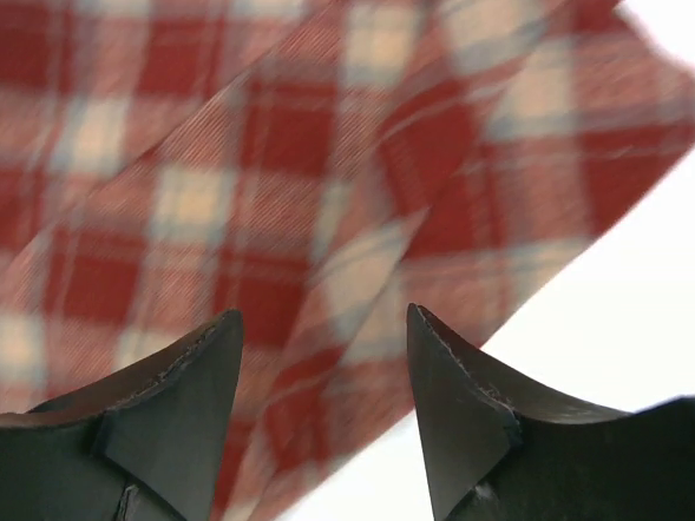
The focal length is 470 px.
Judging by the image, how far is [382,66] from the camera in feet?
0.83

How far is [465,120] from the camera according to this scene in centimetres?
24.3

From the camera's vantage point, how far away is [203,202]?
255 mm

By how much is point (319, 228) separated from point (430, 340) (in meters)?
0.15

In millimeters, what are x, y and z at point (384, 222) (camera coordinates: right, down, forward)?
(19, -21, 243)

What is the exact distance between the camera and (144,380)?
87 mm

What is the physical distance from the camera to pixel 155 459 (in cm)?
7.9

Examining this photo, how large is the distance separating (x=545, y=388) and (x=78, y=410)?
0.255ft

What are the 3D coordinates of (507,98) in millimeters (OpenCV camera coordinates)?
(84, -85, 242)

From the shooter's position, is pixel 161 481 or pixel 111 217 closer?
pixel 161 481

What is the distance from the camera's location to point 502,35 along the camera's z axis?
0.24m

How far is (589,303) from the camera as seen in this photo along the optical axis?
231 mm

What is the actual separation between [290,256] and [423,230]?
72 millimetres

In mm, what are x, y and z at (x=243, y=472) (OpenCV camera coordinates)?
(-53, 108, 237)

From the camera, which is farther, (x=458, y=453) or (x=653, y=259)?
(x=653, y=259)

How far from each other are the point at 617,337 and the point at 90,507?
0.778 feet

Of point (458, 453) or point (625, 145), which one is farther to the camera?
point (625, 145)

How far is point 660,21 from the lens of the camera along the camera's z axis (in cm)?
23.2

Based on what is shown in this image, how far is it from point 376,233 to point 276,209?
57 millimetres

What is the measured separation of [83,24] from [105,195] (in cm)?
10.3

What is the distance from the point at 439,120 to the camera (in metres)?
0.24
